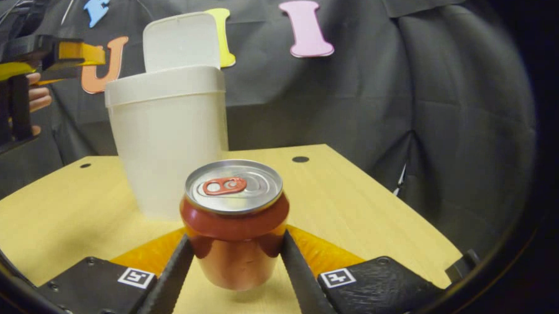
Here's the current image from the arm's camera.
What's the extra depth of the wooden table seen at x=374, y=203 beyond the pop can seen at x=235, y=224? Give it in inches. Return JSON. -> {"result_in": 11.2}
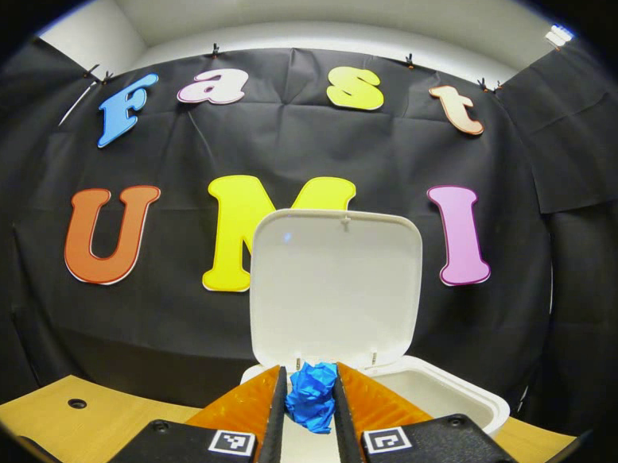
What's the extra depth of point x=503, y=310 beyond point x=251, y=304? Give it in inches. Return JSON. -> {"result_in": 10.7}
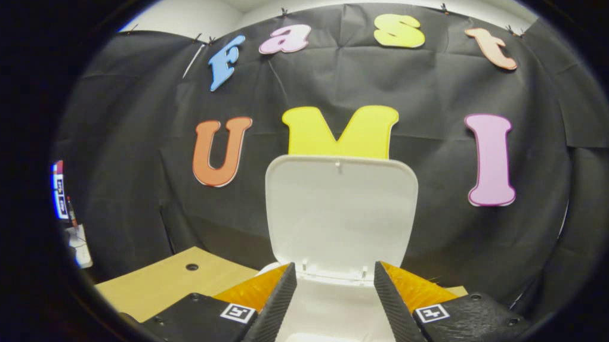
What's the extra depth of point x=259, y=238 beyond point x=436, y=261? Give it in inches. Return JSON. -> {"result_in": 8.8}
